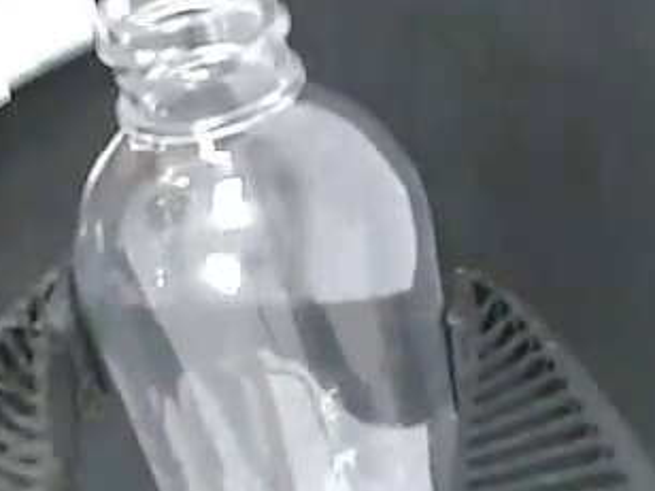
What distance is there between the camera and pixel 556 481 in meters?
0.095

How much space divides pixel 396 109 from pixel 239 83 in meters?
0.130

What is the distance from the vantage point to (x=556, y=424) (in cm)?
10.1

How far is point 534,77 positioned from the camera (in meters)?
0.248

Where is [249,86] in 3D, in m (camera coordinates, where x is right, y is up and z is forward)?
(-0.009, 0.019, 0.111)

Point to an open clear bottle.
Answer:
(252, 315)

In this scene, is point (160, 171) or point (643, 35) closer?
point (160, 171)

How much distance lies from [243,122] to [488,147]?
14.0cm

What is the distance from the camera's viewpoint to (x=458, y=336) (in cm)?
11.7

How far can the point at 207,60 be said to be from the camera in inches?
4.29

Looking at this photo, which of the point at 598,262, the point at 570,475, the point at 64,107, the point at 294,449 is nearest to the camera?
the point at 570,475

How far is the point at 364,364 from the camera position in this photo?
12.0cm

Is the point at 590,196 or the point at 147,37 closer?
the point at 147,37

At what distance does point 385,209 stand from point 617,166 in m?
0.150

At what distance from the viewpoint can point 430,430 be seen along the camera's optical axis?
0.126 meters

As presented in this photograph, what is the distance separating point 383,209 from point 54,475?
0.159 ft

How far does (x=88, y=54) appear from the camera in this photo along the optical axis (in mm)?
219

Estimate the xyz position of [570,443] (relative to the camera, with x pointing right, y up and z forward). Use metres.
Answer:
(0.024, -0.019, 0.099)
